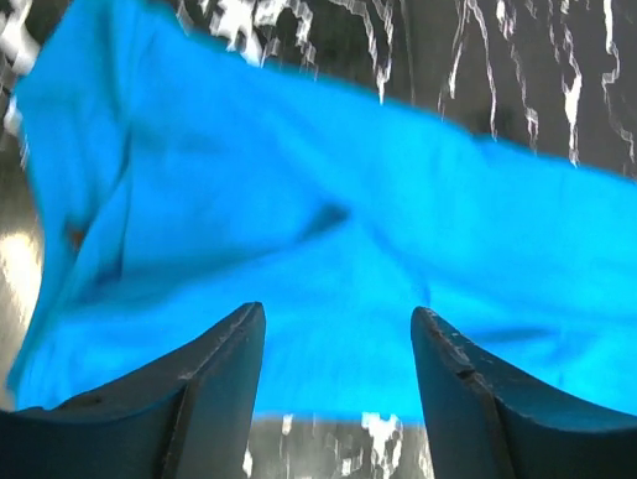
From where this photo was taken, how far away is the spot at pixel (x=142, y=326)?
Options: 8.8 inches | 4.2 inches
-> 8.8 inches
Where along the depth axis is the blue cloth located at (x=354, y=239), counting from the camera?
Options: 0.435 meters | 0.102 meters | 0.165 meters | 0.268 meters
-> 0.268 meters
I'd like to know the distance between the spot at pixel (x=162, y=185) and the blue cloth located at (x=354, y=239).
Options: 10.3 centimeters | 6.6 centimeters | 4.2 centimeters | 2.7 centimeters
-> 10.3 centimeters
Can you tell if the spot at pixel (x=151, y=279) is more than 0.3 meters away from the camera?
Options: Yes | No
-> No
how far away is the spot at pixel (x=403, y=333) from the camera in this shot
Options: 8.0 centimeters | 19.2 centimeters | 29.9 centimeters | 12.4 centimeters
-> 29.9 centimeters
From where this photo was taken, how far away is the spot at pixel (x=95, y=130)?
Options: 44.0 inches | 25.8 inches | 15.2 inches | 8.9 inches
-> 8.9 inches
